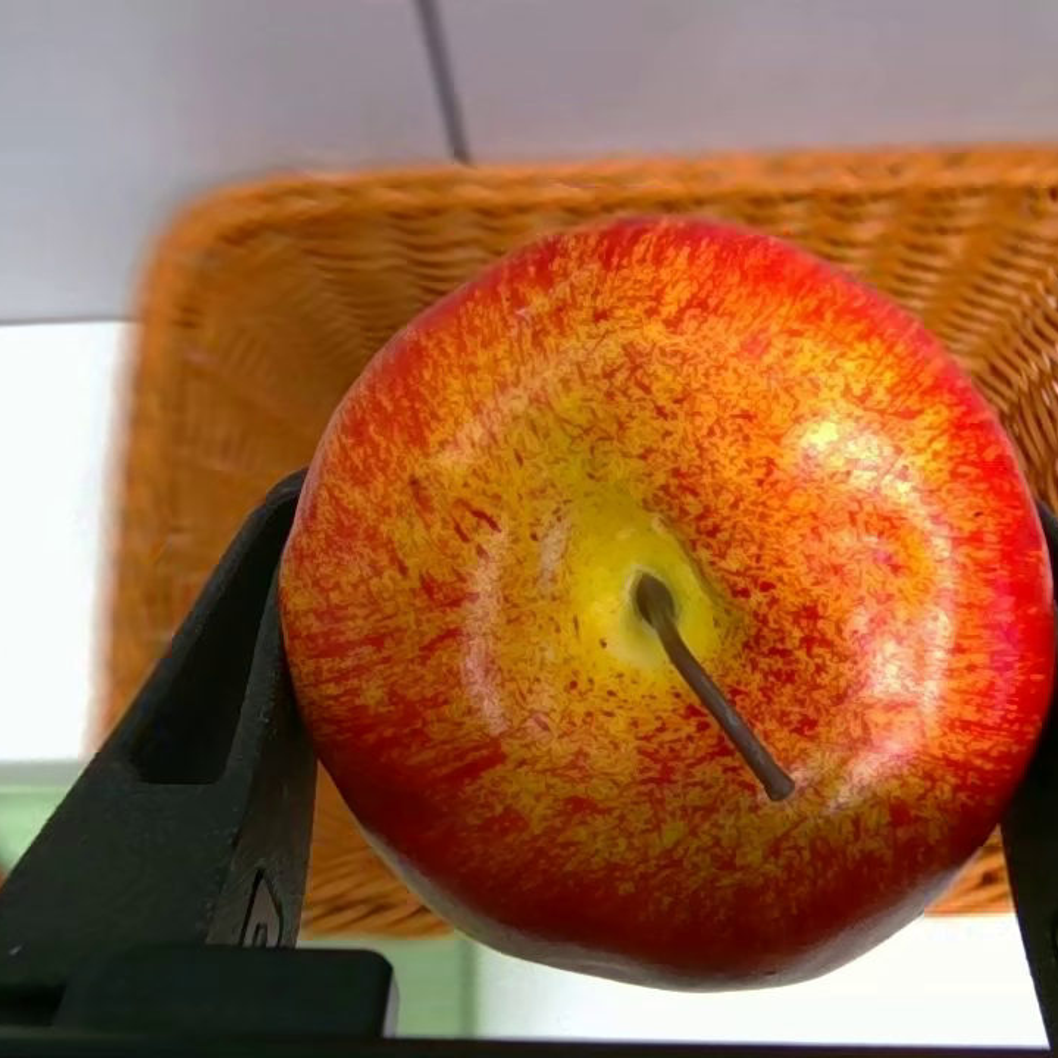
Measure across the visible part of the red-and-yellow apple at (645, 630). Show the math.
Actual size ≈ 6.6 cm
Edge pixels: (362, 823), (984, 402)
Size in the image = √((984 - 362)² + (823 - 402)²) = 751 px
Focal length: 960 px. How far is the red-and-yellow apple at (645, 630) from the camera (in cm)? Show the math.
Depth = focal length · actual size / size in the image = 960 · 6.6 / 751 = 8.4 cm
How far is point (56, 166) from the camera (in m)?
0.268
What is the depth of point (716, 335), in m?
0.078
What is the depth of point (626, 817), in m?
0.075
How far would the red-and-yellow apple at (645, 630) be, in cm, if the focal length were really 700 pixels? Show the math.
Depth = focal length · actual size / size in the image = 700 · 6.6 / 751 = 6.2 cm
